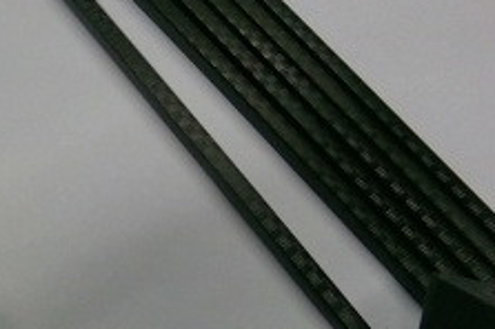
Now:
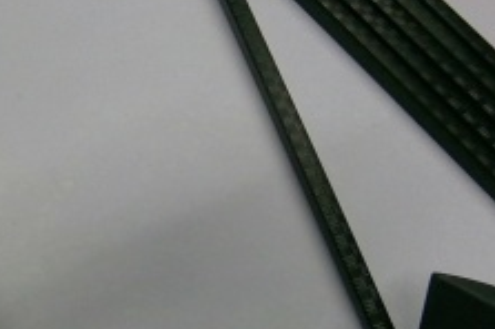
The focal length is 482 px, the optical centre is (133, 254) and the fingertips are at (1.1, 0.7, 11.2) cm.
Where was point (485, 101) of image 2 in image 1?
[363, 150]
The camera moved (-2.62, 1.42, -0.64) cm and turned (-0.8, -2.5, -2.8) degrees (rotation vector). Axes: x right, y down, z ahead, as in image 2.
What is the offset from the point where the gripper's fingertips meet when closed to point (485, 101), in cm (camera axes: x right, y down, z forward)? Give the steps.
Same point in image 1: (363, 150)
Lens distortion: small
Corrected for the turn = (363, 150) rotated by (0.8, 2.5, 2.8) degrees = (395, 153)
Shift in x = 395 − 485 = -90 px
Pixels from centre = 395 − 133 = 262 px
Depth = (focal length × move right − pixels from centre × move ahead) ÷ shift = (482 × (-2.62) − 262 × (-0.64)) ÷ (-90) = (-1262.84 − (-167.68)) ÷ (-90) = -1095.16 ÷ (-90) = 12.2 cm
Right of the camera = (x − centre x) × depth ÷ focal length = (485 − 133) × 12.2 ÷ 482 = 8.9 cm
Down from the camera = (y − centre y) × depth ÷ focal length = (101 − 254) × 12.2 ÷ 482 = -3.9 cm
From the fingertips = (right, down, depth) − fingertips = (8.9, -3.9, 12.2) − (1.1, 0.7, 11.2) = (7.8, -4.6, 1.0) cm
Would the fingertips close on that exact spot? no
